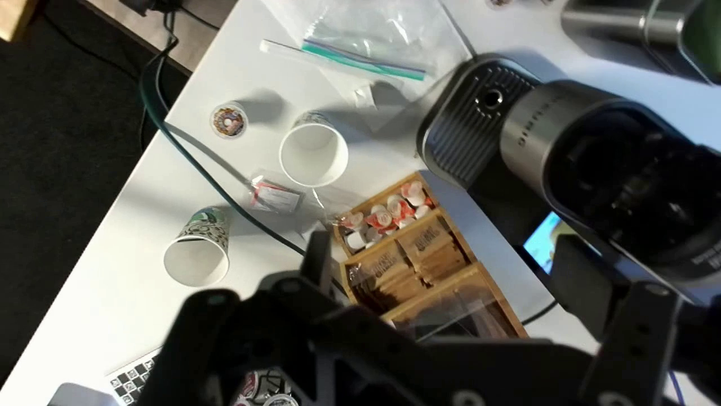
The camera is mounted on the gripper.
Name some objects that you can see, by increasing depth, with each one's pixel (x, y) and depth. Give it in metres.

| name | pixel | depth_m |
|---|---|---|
| brown sugar packet | [437, 265] | 0.538 |
| brown sugar packet | [412, 287] | 0.539 |
| brown sugar packet | [401, 278] | 0.551 |
| brown sugar packet | [401, 271] | 0.555 |
| brown sugar packet | [423, 241] | 0.563 |
| brown sugar packet | [374, 265] | 0.577 |
| paper cup | [313, 153] | 0.601 |
| paper cup | [198, 256] | 0.627 |
| coffee pod | [413, 192] | 0.673 |
| coffee pod | [356, 240] | 0.673 |

